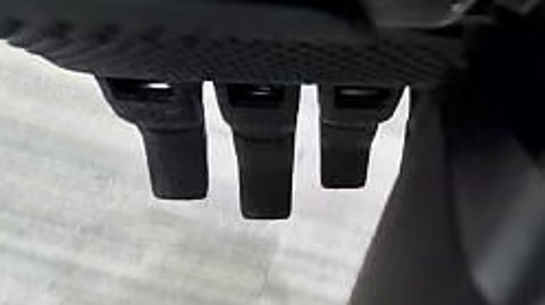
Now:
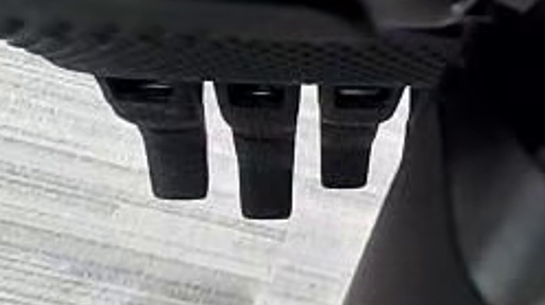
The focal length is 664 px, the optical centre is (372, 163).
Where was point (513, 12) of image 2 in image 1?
on the gripper
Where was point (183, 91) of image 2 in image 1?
on the gripper
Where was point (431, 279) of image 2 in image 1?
on the gripper
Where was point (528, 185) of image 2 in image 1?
on the gripper
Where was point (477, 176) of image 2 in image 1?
on the gripper
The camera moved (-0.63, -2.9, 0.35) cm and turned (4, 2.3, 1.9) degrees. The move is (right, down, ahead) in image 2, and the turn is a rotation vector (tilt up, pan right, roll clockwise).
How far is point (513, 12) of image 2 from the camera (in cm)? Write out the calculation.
Same point in image 1: it moves with the camera, so can't triangulate
Depth by eye ~ 6.8 cm
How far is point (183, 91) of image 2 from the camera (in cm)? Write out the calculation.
Same point in image 1: it moves with the camera, so can't triangulate
Depth by eye ~ 11.2 cm
